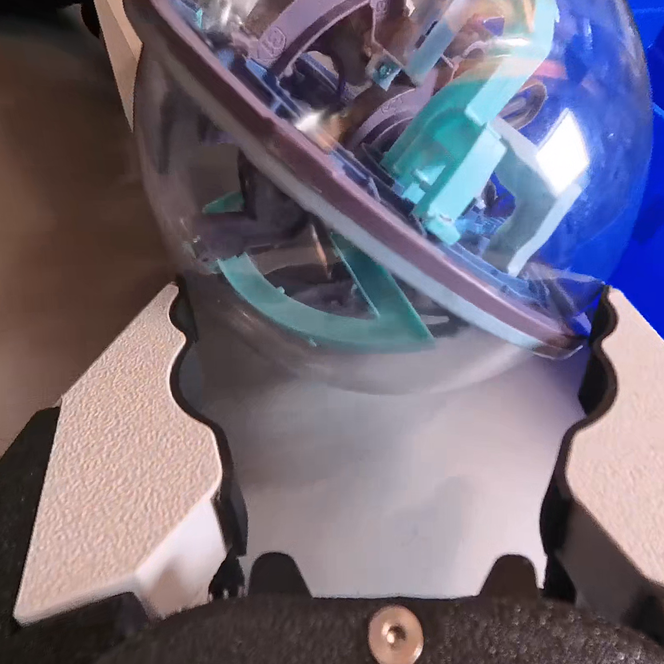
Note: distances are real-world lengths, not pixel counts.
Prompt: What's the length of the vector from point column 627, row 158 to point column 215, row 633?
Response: 117 millimetres.

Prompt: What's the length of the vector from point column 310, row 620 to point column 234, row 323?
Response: 78 millimetres.

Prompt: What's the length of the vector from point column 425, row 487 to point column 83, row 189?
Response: 209 millimetres.

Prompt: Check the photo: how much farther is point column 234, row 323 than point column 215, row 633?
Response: 67 millimetres.

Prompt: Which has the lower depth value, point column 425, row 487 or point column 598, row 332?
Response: Point column 598, row 332.

